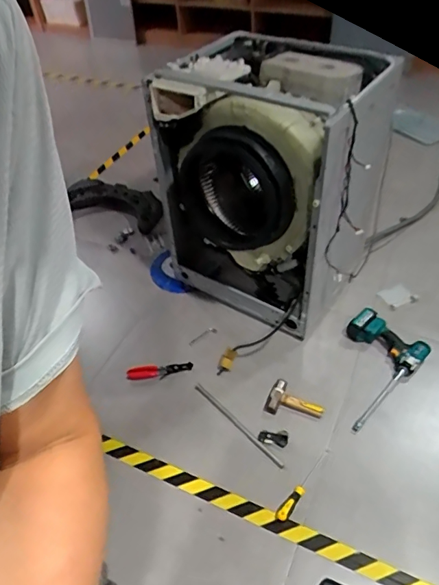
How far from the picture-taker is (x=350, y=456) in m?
1.287

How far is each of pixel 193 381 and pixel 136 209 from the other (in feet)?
3.154

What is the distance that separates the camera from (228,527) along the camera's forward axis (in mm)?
1205

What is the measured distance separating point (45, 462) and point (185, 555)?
1086mm

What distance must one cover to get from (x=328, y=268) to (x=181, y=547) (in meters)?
0.885

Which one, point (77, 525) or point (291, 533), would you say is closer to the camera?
point (77, 525)

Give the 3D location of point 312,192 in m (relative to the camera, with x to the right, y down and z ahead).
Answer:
(0.245, -0.263, 1.205)

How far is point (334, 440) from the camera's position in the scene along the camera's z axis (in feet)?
4.356

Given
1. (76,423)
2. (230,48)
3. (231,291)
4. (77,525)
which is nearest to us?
(77,525)

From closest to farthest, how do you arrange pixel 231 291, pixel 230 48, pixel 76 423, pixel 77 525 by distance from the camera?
pixel 77 525, pixel 76 423, pixel 230 48, pixel 231 291

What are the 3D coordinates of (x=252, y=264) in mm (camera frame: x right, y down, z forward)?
(108, -93, 1487)

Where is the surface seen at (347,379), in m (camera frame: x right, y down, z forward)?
(0.406, 0.277, 1.447)

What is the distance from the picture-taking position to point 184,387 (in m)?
1.490

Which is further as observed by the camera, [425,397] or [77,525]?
[425,397]

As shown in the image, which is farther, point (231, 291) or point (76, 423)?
point (231, 291)

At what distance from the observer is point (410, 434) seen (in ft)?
4.314

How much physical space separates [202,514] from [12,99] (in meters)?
1.256

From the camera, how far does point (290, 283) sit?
5.151 feet

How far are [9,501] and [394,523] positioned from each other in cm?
115.7

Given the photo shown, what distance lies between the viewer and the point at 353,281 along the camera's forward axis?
6.055 feet

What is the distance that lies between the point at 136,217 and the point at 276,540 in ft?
4.654

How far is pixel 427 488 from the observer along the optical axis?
121.9 cm

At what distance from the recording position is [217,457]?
133.1cm
